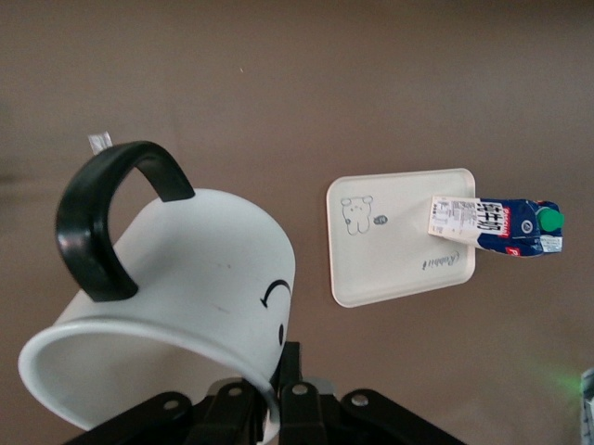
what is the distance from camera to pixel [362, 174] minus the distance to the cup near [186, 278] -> 49.0 cm
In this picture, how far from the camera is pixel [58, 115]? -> 44.9 cm
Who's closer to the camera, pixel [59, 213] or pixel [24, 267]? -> pixel [59, 213]
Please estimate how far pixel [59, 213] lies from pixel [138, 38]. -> 47.8 cm
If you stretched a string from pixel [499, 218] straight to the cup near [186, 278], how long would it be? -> 53.9 cm
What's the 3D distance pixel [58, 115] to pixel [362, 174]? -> 44.3 cm
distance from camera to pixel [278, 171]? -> 55.6 cm
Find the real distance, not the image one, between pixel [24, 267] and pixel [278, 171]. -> 36.1 cm
